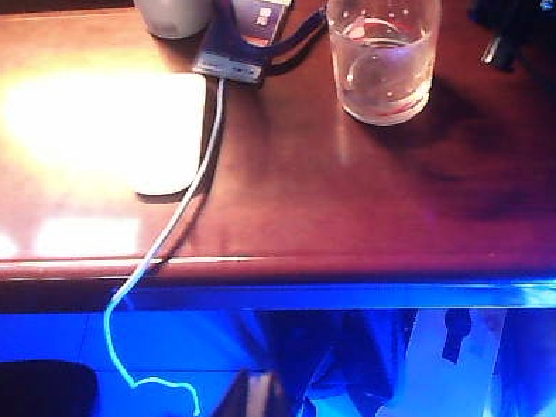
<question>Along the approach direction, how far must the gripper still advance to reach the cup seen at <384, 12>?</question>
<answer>roughly 40 cm</answer>
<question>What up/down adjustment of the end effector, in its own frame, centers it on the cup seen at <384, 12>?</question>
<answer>8 cm down</answer>
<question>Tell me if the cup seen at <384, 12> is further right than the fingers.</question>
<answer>yes</answer>
